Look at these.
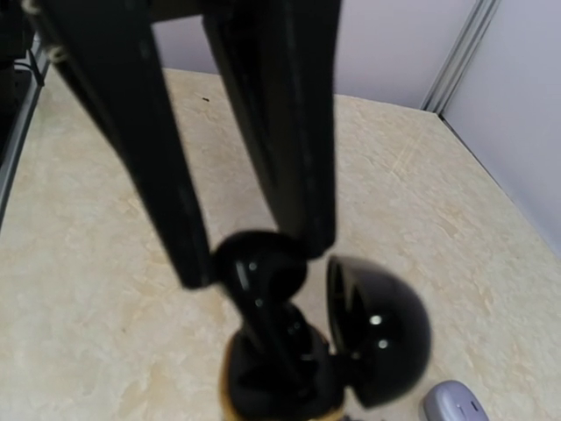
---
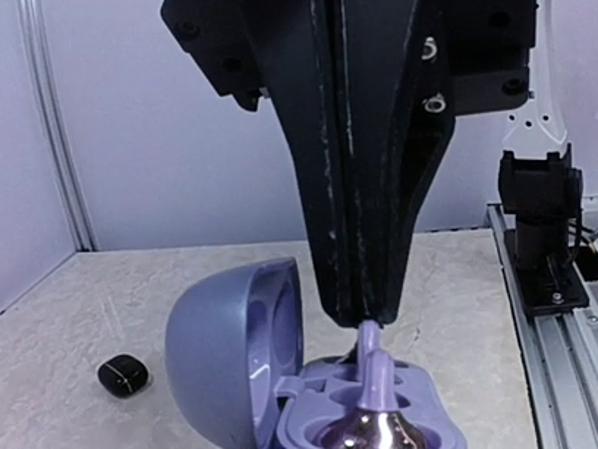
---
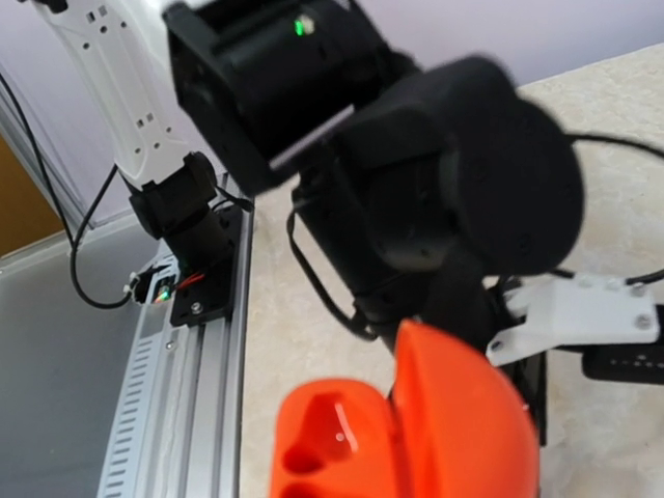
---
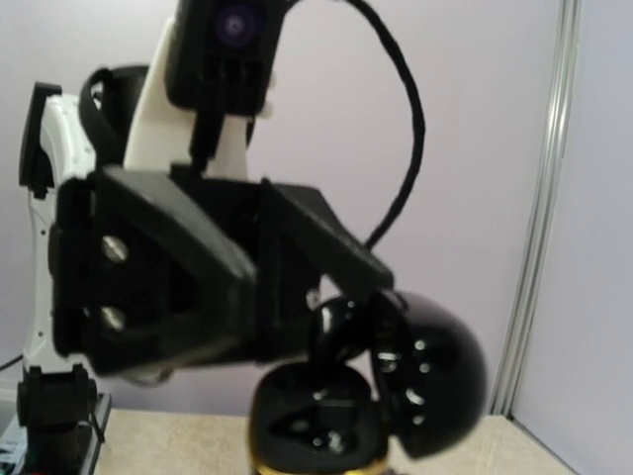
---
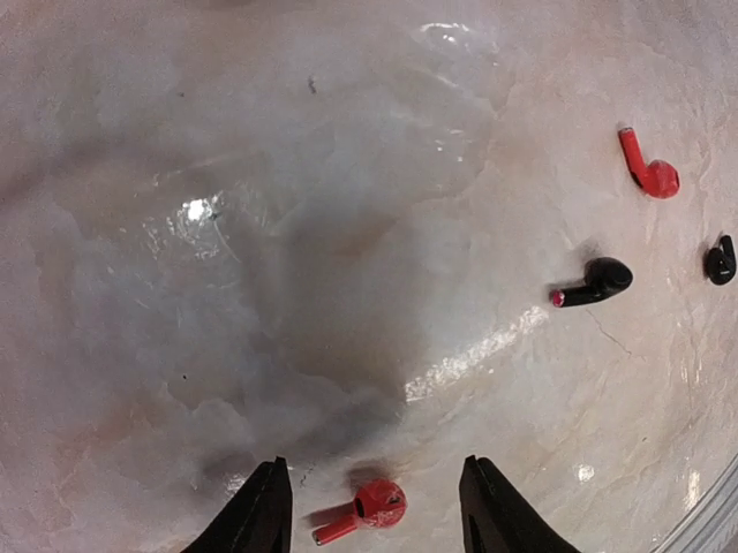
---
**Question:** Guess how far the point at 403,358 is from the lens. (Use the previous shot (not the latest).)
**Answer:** 9.3 cm

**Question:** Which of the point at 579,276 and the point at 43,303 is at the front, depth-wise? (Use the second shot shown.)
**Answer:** The point at 579,276

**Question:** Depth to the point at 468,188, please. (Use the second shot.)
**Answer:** 76.6 cm

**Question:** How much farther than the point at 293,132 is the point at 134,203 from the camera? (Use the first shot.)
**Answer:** 35.3 cm

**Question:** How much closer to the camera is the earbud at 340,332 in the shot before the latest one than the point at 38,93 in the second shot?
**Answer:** 73.6 cm

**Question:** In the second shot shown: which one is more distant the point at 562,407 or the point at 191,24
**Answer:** The point at 562,407

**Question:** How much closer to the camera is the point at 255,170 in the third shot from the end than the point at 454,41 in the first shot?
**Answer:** 60.9 cm

